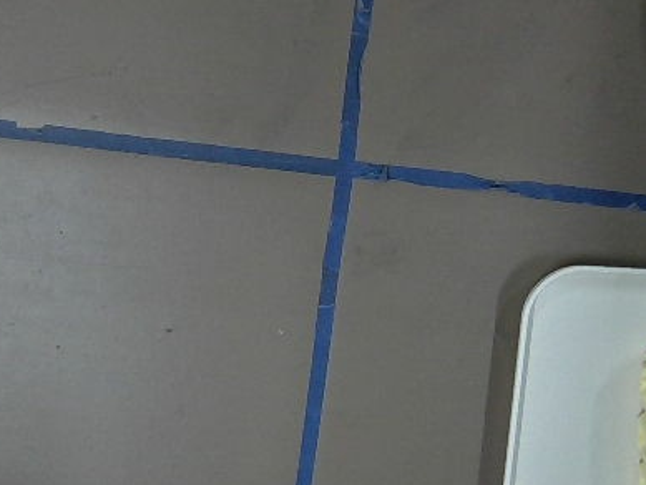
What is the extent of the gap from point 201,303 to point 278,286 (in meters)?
0.047

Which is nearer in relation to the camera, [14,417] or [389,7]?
[389,7]

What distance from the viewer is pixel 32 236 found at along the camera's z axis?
45.3 cm

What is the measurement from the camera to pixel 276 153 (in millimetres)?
451

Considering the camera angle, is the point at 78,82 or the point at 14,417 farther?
the point at 14,417

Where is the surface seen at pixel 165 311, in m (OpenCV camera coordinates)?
(-0.095, 0.042, 0.465)

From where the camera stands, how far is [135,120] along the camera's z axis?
1.456 ft

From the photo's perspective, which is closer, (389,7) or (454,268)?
(389,7)

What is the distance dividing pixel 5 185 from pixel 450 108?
0.857 feet

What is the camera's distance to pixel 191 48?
1.437 ft

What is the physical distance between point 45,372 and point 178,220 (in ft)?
0.411

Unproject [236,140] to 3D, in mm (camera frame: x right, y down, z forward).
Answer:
(-50, -59, 449)

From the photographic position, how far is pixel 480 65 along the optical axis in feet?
1.465

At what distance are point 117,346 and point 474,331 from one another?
21.8 cm

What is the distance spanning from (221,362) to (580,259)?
22.8 centimetres

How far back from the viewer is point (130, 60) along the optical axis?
0.438 meters

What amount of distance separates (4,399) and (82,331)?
0.066m

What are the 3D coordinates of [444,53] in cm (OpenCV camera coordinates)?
(7.0, -10.8, 44.5)

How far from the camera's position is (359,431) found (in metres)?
0.484

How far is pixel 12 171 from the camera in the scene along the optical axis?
44.5cm

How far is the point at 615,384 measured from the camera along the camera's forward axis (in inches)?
19.05
